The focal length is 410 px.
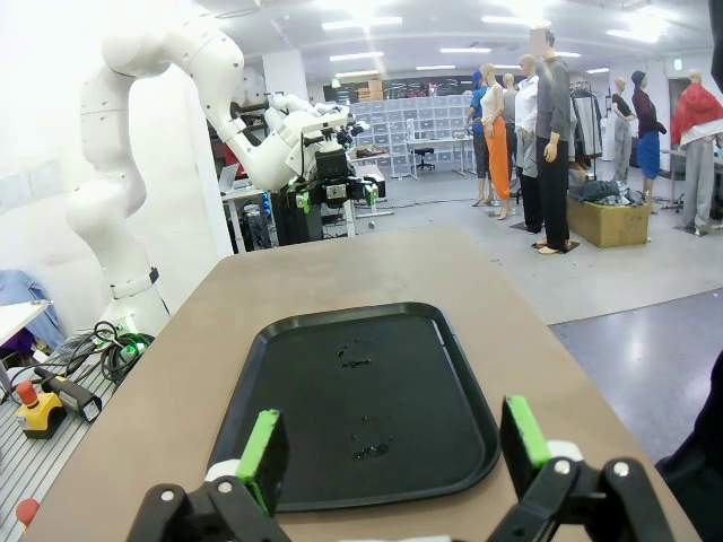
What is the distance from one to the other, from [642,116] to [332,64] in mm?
4138

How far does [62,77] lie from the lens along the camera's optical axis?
1.571 m

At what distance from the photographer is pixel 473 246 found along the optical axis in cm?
81.8

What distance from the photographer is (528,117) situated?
3.430m

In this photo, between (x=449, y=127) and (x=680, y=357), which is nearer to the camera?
(x=680, y=357)

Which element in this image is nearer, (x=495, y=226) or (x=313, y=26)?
(x=495, y=226)

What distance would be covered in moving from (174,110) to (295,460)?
182.9 cm

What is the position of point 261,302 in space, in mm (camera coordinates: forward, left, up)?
(708, 162, -31)

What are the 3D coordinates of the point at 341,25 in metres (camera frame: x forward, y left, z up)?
(4.593, 0.157, 3.335)

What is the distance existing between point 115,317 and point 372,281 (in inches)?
22.44

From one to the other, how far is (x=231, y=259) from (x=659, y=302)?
2536mm

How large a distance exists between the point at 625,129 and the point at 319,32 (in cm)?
429.2

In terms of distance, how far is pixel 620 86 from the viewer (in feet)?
13.774

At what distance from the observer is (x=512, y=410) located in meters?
0.119

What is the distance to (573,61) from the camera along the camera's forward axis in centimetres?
529.2

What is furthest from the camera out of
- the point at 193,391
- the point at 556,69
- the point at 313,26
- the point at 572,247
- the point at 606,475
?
the point at 313,26

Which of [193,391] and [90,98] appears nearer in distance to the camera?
[193,391]

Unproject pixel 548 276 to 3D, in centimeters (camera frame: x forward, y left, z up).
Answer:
(277.2, -141.4, 5.9)

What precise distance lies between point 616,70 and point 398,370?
740.7 cm

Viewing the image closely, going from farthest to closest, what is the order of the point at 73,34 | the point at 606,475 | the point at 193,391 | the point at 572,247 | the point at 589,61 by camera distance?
the point at 589,61 > the point at 572,247 > the point at 73,34 > the point at 193,391 > the point at 606,475

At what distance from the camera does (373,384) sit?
16.84 inches

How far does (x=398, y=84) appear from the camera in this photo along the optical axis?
5437 millimetres

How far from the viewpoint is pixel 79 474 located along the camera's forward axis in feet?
1.092
